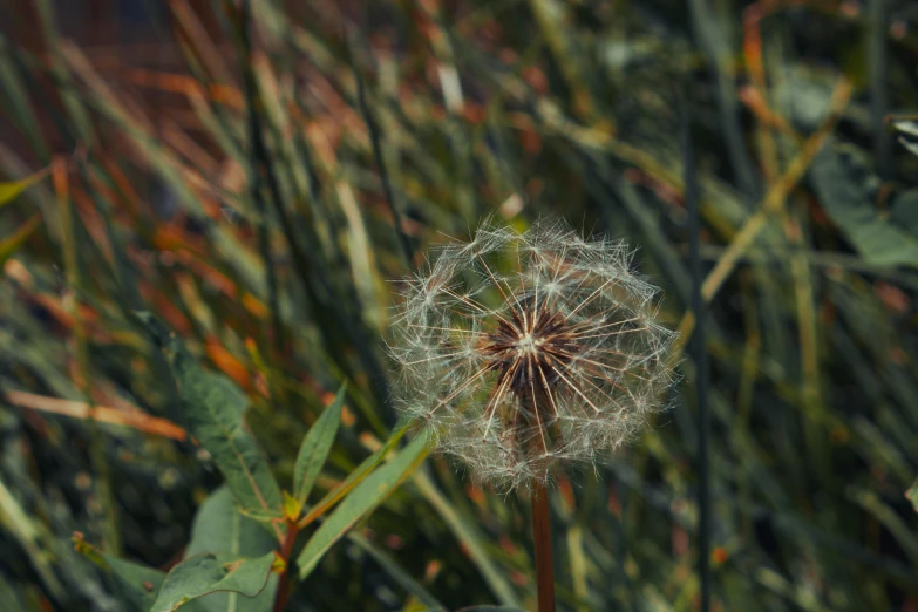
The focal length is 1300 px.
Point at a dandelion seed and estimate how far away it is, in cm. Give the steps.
Pixel: (529, 352)
Opposite edges: (393, 357), (667, 347)
Apparent size = sqrt((667 - 393)**2 + (357 - 347)**2) = 274 px
Physical size ~ 4.7 cm
Distance = focal length * physical size / apparent size = 1300 * 4.7 / 274 = 22.3 cm
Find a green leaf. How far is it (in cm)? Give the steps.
Pixel: (221, 423)
Opposite edges: (148, 313), (272, 510)
Apparent size = sqrt((272 - 148)**2 + (510 - 313)**2) = 233 px
Physical size ~ 4.1 cm
Distance = focal length * physical size / apparent size = 1300 * 4.1 / 233 = 22.9 cm
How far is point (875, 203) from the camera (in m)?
0.284
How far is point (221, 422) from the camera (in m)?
0.228
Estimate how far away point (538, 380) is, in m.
0.208
